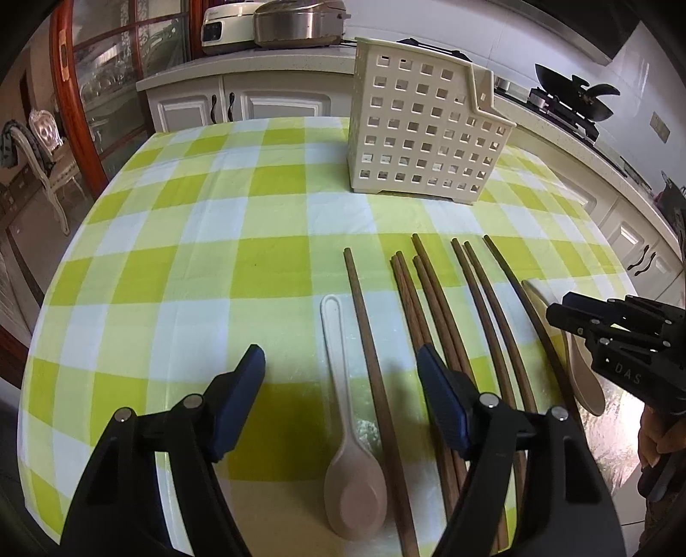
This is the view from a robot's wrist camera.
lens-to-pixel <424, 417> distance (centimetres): 13.4
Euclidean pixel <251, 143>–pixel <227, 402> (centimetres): 33.2
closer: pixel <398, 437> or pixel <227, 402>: pixel <227, 402>
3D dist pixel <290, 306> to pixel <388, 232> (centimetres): 10.5
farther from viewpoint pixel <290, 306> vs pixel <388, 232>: pixel <388, 232>
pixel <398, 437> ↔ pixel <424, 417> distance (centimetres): 1.9
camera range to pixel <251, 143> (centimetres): 30.3
